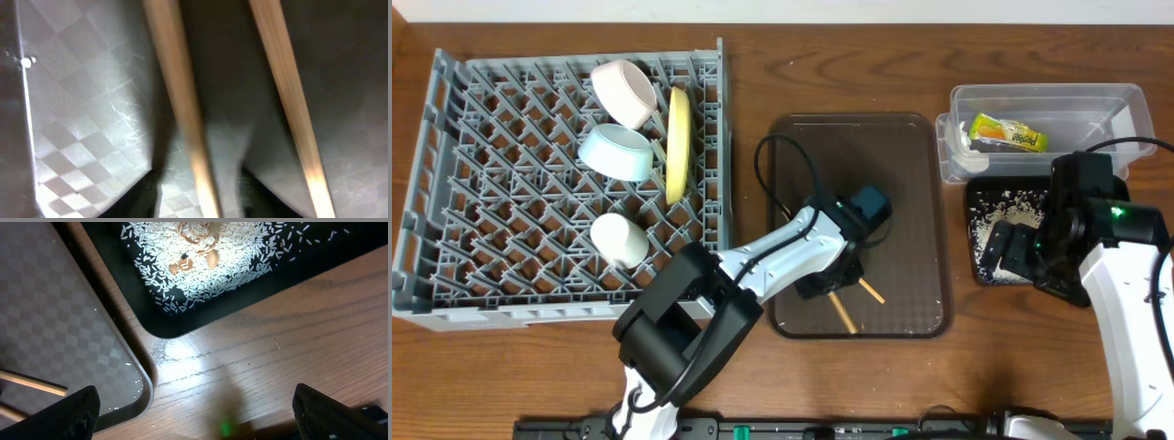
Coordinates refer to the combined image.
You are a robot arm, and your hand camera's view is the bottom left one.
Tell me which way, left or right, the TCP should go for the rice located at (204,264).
The rice located at (204,264)? right.

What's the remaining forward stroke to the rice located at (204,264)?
Something like 12.3 centimetres.

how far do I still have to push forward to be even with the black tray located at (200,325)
I'd say 8.6 centimetres.

